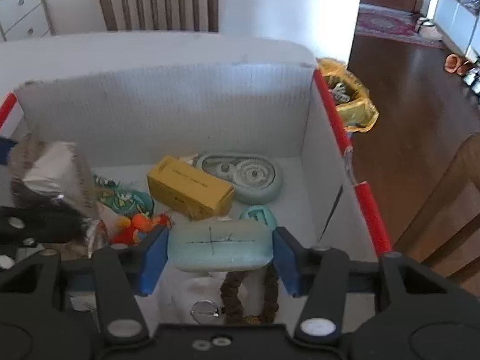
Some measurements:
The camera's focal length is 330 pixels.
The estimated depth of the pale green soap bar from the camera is 13.5 centimetres.
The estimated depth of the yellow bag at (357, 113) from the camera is 118.1 centimetres.
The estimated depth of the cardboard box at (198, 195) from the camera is 26.4 centimetres.
